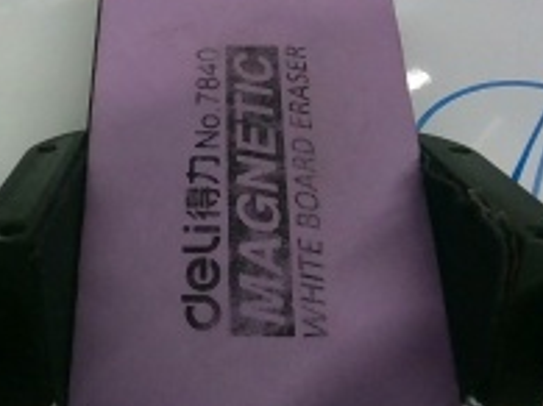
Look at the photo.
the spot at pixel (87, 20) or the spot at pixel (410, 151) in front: spot at pixel (410, 151)
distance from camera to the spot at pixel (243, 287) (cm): 7.8
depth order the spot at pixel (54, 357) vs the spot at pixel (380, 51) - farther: spot at pixel (380, 51)
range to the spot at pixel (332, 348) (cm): 7.7
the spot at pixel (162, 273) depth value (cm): 7.7
